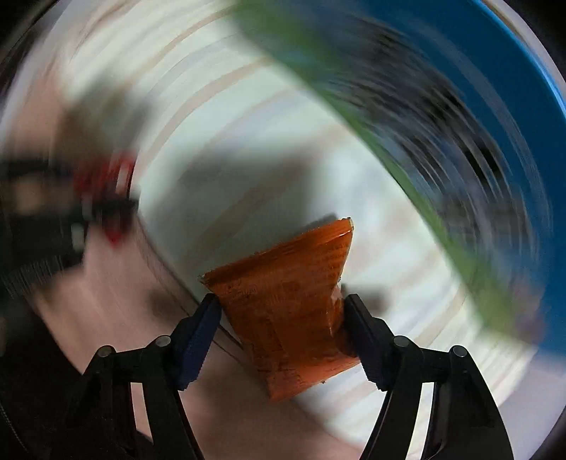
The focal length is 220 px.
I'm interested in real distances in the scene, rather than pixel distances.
**Estimate the distance that separates pixel <98, 276> and pixel <186, 159>.**
0.120 m.

**Report the depth value at pixel <98, 276>.**
0.130 m.

**Depth estimate for pixel <311, 92>, please.**
0.122 m.

**Pixel <381, 291> and pixel <207, 87>: distance?**
0.183 m.

